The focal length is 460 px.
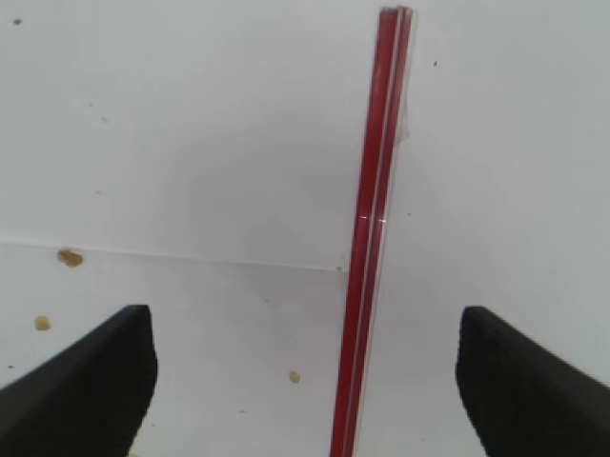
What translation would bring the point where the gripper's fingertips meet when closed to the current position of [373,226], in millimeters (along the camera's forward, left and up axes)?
(58, -25, 28)

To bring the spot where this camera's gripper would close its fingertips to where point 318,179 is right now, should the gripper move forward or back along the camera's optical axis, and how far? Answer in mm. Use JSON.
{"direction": "forward", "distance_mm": 51}

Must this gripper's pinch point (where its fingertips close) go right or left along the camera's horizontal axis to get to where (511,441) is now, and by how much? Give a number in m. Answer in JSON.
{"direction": "right", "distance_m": 0.041}

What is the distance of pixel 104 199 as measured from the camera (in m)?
0.170

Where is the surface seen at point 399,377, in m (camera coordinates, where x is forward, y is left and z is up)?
(0.202, -0.040, -0.071)

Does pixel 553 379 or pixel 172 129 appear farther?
pixel 172 129

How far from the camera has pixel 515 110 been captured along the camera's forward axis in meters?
0.165

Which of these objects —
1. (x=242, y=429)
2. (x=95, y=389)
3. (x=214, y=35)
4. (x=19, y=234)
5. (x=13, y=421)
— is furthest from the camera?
(x=242, y=429)

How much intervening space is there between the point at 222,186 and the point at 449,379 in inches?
5.03

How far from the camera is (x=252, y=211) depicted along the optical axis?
17.4 cm

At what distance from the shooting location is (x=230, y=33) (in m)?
0.153

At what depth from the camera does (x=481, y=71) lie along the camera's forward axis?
0.160 metres

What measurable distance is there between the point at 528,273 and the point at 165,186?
14.5 centimetres

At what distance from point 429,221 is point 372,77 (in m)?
0.058

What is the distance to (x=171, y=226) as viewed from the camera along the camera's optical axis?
175mm

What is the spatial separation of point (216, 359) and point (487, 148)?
0.136 meters

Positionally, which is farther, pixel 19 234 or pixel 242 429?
pixel 242 429

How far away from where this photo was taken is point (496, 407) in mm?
99

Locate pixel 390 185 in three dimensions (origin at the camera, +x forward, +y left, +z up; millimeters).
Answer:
(172, -31, 11)

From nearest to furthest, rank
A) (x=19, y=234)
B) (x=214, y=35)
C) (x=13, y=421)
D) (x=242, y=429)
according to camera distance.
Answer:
(x=13, y=421)
(x=214, y=35)
(x=19, y=234)
(x=242, y=429)

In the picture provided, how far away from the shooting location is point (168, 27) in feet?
0.499

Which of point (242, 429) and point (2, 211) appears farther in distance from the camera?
point (242, 429)

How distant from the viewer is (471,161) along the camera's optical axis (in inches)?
6.71

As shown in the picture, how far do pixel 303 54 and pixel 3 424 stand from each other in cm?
12.9

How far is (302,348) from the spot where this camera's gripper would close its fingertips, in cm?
7.9

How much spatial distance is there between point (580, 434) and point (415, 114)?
116 mm

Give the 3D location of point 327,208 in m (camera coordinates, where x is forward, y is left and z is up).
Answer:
(0.175, -0.007, 0.002)
